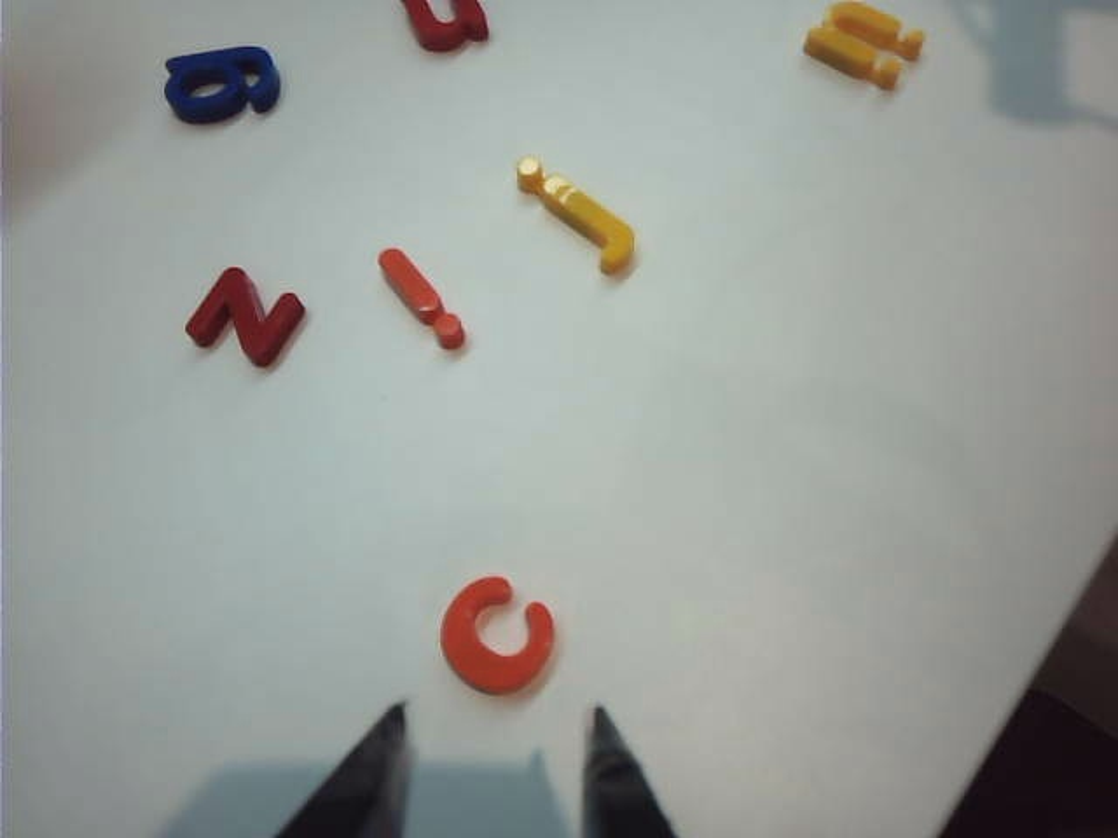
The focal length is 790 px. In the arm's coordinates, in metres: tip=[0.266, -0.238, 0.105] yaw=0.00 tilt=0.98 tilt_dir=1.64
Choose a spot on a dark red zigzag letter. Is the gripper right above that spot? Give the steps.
Dark red zigzag letter: at (231, 301)
Going straight down, the gripper lands at: (563, 773)
Gap right in the picture ~ -0.086 m
Gap up in the picture ~ 0.107 m
Picture right, in the arm's axes = (cos(yaw), sin(yaw)) = (cos(0.00), sin(0.00)) = (1.000, 0.000)
Picture up, in the arm's axes = (-sin(yaw), cos(yaw)) = (0.000, 1.000)
Move = gap right * picture right + gap up * picture up = -0.086 * (1.000, 0.000) + 0.107 * (0.000, 1.000) = (-0.086, 0.107) m
Target = tip + move = (0.266, -0.238) + (-0.086, 0.107) = (0.180, -0.131) m
Distance to move = sqrt((-0.086)**2 + 0.107**2) = 0.137 m
Lined up (within 0.02 m)? 0.137 >= 0.02, so no
